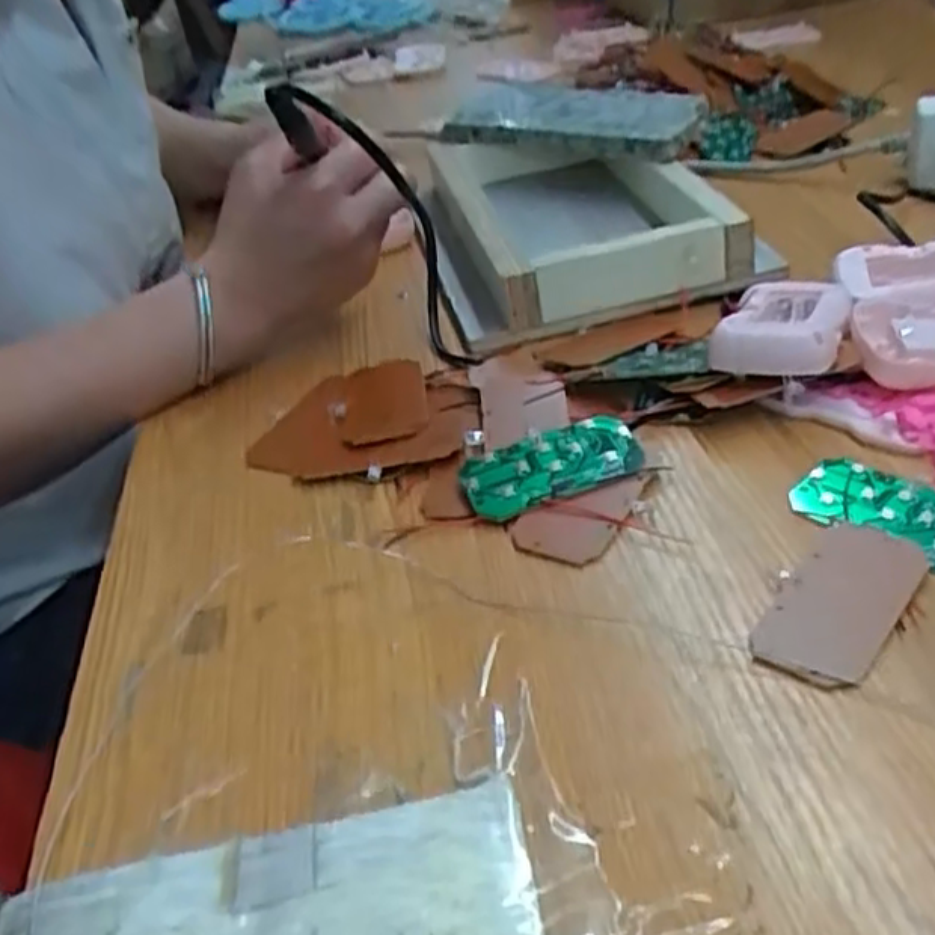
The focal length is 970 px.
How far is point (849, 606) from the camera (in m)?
0.327
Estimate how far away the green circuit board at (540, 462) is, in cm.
39.9
